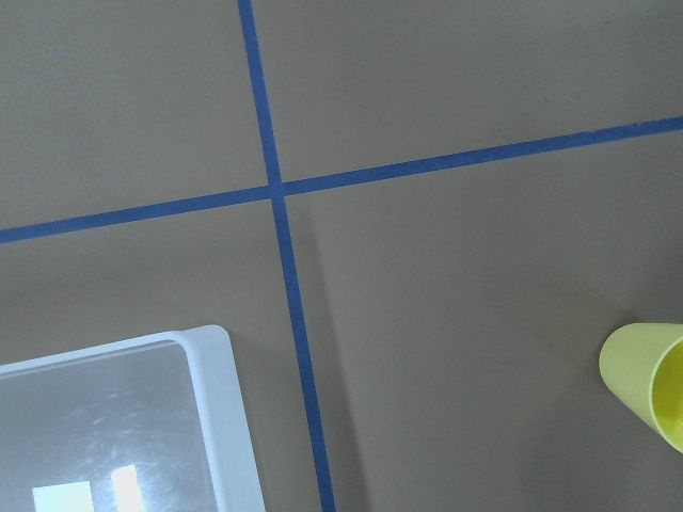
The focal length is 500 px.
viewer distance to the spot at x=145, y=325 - 37 cm
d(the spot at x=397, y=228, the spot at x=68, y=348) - 26 cm
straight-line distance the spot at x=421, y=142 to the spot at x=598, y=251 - 15 cm
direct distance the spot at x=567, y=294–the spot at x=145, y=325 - 31 cm
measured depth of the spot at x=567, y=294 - 36 cm
